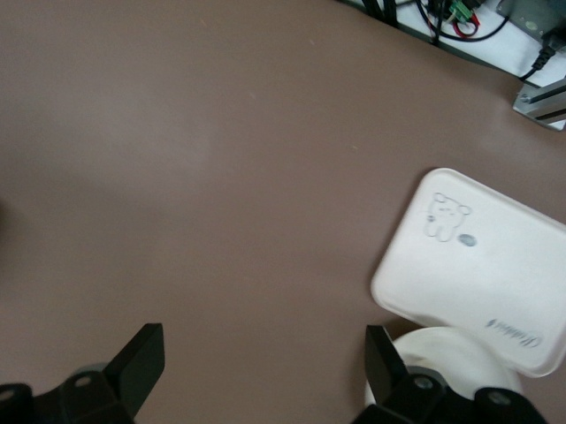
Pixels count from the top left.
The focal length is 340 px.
How far apart, point to point, are the plate located at (451,362) and the tray located at (482,266)?
=> 0.149 m
How far apart, point to point, are the surface at (133,193) and the surface at (177,153)?
=> 0.086 m
How far apart, point to point, are the surface at (447,262) and the surface at (84,211)?
=> 0.527 m
How far apart, point to point, are the surface at (228,120) and the surface at (414,241)?
=> 0.317 m
Depth estimate for the surface at (546,375), please.
=> 0.517 m
Tell me how far into the scene the plate located at (451,362) sits, measured from the camera.
=> 0.498 m
Let me know the depth of the surface at (228,120).
=> 0.484 m
Distance of the tray located at (482,266) from the lens?
=> 0.500 m
